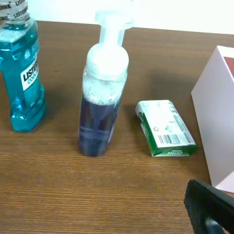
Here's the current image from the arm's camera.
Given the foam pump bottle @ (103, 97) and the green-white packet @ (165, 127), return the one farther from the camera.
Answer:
the green-white packet
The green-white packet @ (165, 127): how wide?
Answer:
5.5 cm
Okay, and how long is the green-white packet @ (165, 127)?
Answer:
8.7 cm
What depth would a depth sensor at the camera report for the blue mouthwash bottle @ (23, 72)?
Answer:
23.1 cm
